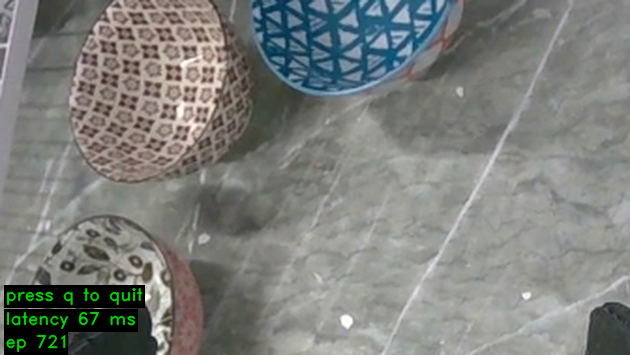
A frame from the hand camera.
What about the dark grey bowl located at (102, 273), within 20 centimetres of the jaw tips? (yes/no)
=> no
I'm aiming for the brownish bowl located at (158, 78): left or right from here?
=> left
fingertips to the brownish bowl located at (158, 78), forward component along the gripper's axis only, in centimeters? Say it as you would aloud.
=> twenty-seven centimetres
